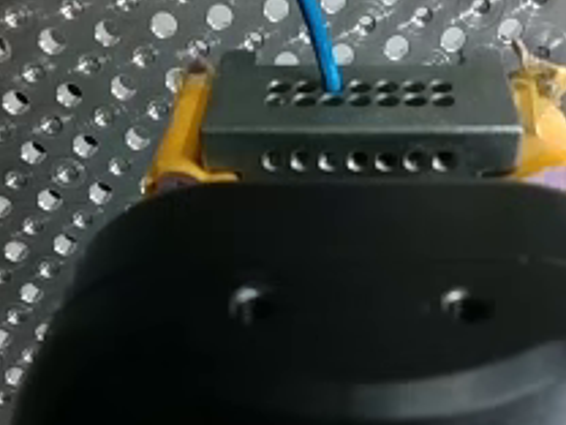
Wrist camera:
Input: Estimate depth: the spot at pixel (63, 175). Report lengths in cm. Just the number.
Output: 32.0
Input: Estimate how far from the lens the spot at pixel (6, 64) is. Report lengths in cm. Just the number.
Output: 29.9
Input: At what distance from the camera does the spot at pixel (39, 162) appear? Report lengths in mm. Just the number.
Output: 317
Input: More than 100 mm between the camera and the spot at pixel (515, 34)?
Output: yes
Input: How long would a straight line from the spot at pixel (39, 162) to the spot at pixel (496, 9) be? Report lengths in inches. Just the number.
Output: 7.0
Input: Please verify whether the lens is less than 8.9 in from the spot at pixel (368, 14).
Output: no
